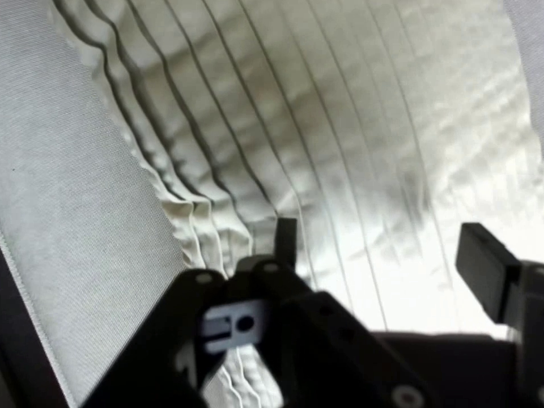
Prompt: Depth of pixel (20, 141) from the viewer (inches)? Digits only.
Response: 12.4

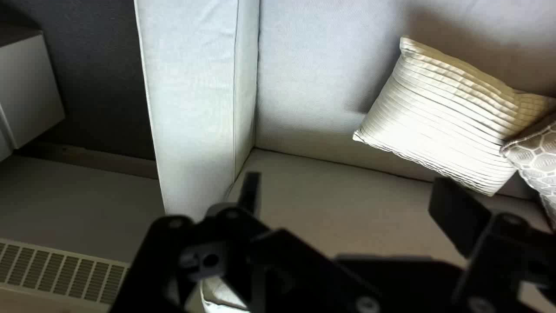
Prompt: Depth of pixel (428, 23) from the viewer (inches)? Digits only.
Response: 26.9

